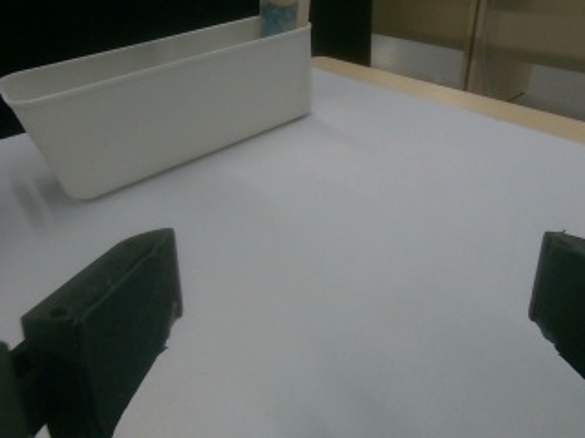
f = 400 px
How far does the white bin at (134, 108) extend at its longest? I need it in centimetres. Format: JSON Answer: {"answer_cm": 25.9}
